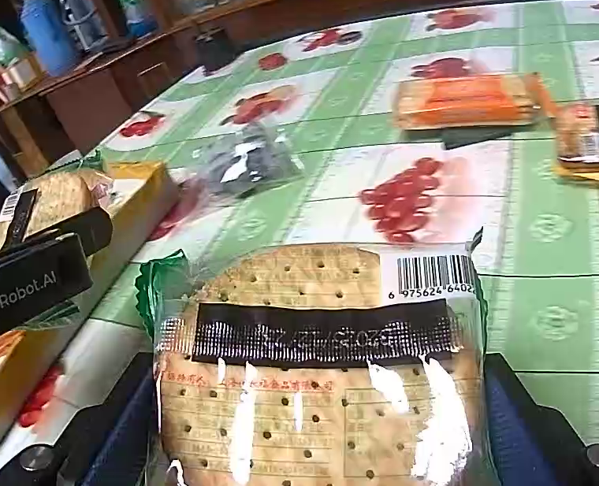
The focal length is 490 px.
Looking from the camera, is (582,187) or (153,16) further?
(153,16)

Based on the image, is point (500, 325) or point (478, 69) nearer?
point (500, 325)

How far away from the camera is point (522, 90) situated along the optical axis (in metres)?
0.320

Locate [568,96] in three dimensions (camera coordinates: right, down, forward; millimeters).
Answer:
(219, -119, 339)

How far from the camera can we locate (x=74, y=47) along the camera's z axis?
166.5cm

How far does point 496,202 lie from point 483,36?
12.03 inches

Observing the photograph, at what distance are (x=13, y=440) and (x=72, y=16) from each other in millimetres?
1808

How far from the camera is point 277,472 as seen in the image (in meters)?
0.091

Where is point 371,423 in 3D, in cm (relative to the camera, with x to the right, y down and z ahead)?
(1.5, 3.7, 9.5)

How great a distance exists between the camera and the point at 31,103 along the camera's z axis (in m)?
1.984

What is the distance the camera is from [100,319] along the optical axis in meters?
0.327

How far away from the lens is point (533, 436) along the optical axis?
75 millimetres

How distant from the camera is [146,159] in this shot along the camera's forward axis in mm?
536

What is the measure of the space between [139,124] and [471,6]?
48.7 centimetres

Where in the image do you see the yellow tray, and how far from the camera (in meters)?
[146, 192], 0.383 meters

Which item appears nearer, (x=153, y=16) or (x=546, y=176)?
(x=546, y=176)

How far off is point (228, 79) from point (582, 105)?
1.641 ft

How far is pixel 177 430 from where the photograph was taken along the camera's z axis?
0.320ft
